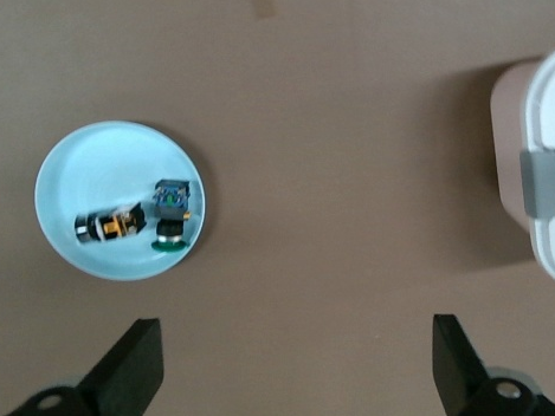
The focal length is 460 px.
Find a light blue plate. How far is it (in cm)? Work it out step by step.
Location: (108, 164)
Edge pixels: (36, 200), (204, 200)
Span in the image = 204 - 36 = 168 px
True span ≈ 18.4 cm
Depth = focal length × true span / span in the image = 460 × 18.4 / 168 = 50.4 cm
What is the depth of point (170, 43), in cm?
50.2
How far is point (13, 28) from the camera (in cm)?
48.6
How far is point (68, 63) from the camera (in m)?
0.497
